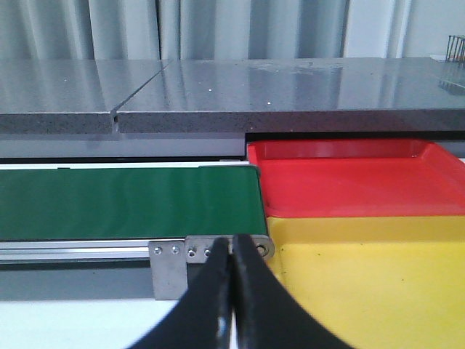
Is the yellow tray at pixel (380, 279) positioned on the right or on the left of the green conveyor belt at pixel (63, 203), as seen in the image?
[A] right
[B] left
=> [A] right
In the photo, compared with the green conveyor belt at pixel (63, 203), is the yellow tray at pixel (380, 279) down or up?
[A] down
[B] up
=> [A] down
